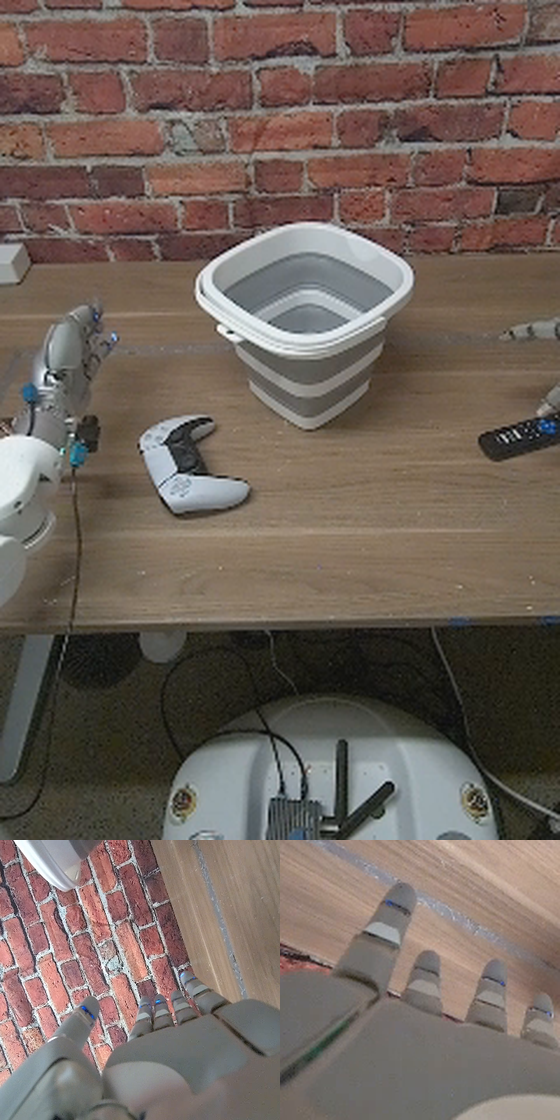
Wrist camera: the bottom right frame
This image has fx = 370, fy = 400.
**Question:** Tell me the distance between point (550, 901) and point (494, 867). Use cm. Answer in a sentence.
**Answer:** In the real scene, point (550, 901) and point (494, 867) are separated by 6.3 cm, point to point.

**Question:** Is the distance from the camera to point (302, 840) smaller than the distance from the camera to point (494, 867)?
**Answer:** No

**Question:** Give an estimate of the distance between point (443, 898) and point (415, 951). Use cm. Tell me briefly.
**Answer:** Going straight from point (443, 898) to point (415, 951) covers 12.5 cm.

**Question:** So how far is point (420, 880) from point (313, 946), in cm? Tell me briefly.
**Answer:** distance from point (420, 880) to point (313, 946) is roughly 25.0 cm

